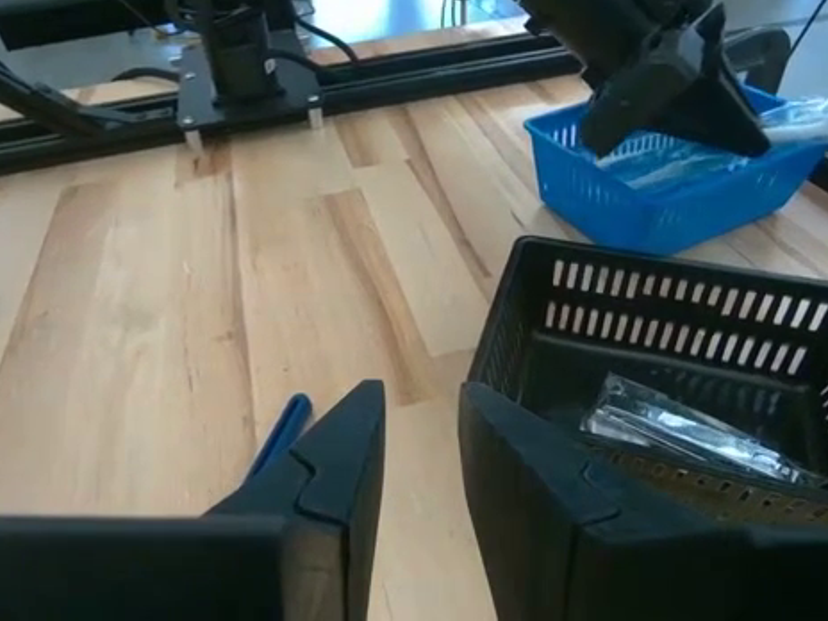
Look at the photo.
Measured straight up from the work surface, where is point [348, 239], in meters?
0.000

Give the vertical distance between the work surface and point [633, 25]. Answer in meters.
0.127

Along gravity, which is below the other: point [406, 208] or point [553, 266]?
point [406, 208]

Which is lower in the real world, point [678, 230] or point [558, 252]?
point [678, 230]

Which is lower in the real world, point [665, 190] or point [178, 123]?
point [178, 123]

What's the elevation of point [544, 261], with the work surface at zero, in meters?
0.045

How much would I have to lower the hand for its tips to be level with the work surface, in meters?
0.138

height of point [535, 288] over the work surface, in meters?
0.031

